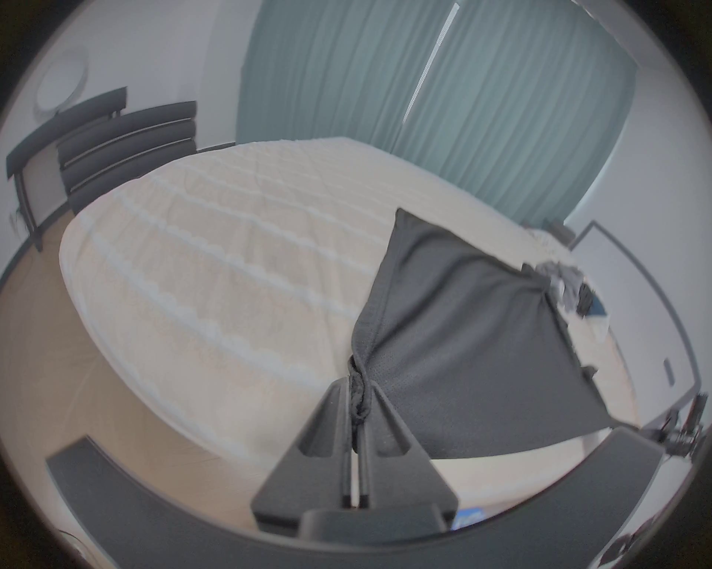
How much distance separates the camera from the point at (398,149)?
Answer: It's roughly 129.5 cm from the lens.
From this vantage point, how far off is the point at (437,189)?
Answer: The point at (437,189) sits about 73.9 cm away.
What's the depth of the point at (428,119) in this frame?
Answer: 108.2 cm from the camera.
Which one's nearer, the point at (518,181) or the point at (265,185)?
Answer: The point at (265,185) is in front.
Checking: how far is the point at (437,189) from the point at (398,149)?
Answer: 85.7 cm
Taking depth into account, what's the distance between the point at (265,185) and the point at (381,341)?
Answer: 33.9 cm or so.
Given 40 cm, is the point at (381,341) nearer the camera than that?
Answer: Yes.
